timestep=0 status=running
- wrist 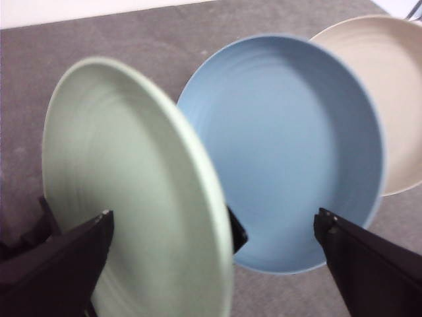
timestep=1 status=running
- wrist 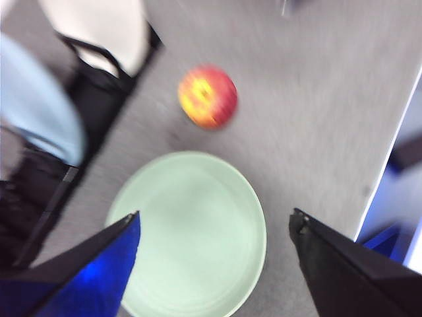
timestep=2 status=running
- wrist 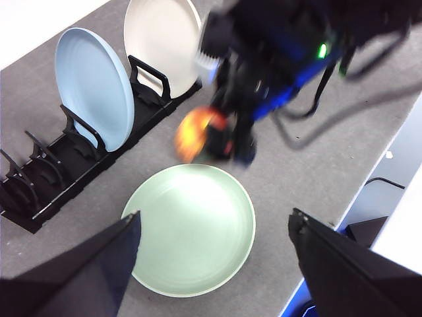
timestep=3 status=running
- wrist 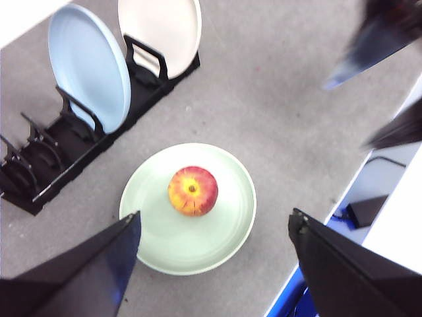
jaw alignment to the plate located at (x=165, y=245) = left by 7.2 cm and down by 19.7 cm
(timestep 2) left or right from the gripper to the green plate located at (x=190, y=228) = left
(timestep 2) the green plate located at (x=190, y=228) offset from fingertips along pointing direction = 27.8 cm
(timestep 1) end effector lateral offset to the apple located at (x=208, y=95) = left by 0.9 cm
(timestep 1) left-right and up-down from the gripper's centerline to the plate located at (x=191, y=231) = left by 3.0 cm and down by 14.4 cm
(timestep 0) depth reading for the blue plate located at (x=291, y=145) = 26.3 cm
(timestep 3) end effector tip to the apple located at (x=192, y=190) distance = 27.6 cm
